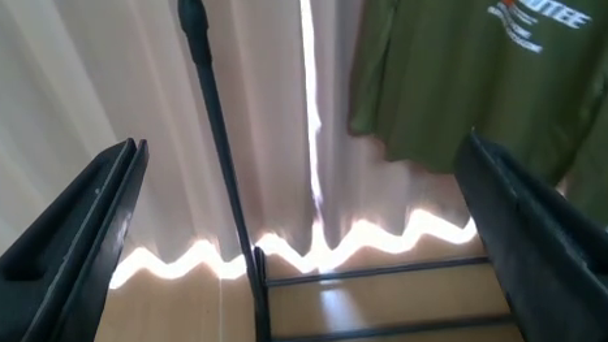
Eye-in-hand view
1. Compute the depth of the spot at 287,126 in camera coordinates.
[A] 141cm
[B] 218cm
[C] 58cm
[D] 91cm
[D]
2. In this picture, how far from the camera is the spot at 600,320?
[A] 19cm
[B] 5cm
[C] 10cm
[C]
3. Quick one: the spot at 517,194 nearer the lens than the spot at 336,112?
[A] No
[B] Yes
[B]
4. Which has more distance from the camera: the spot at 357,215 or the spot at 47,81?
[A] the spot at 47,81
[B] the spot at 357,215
[B]
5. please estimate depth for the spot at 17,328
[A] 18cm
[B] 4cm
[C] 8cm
[C]
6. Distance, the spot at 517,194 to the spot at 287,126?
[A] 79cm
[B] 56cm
[A]
